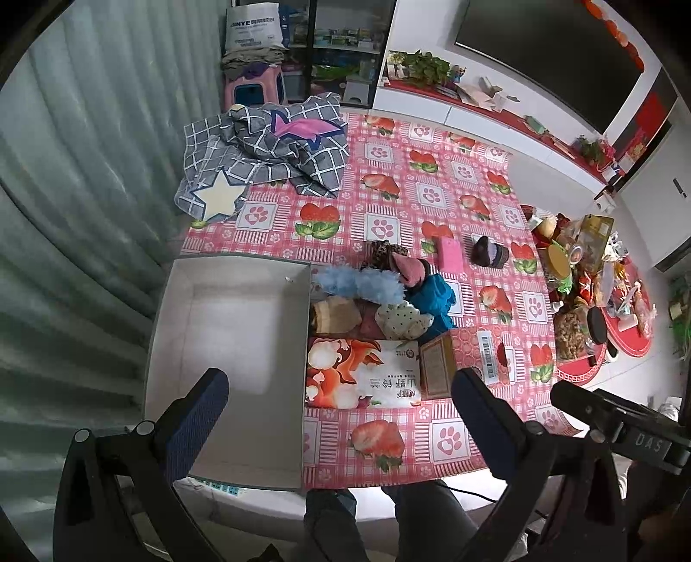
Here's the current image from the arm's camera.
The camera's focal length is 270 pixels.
distance camera the empty white cardboard box @ x=233, y=346
(1) 75.5 centimeters (2) 38.0 centimeters
Answer:
(2)
How far does the camera sit from the spot at pixel x=553, y=190?
(1) 167.5 centimeters (2) 248.4 centimeters
Answer:
(1)
Verify: the spot at pixel x=120, y=358 has smaller depth from the camera than the spot at pixel x=536, y=323.
(1) No (2) Yes
Answer:
(1)
Determine whether the spot at pixel x=457, y=422 is positioned farther from the camera than the spot at pixel x=515, y=113.
(1) No (2) Yes
Answer:
(1)
The spot at pixel x=232, y=186 or the spot at pixel x=246, y=90, farther from camera?
(1) the spot at pixel x=232, y=186 (2) the spot at pixel x=246, y=90
Answer:
(2)
Estimate the real-world distance between the spot at pixel x=553, y=190 and the empty white cardboard box @ x=233, y=346.
(1) 130.3 centimeters (2) 266.6 centimeters
Answer:
(2)
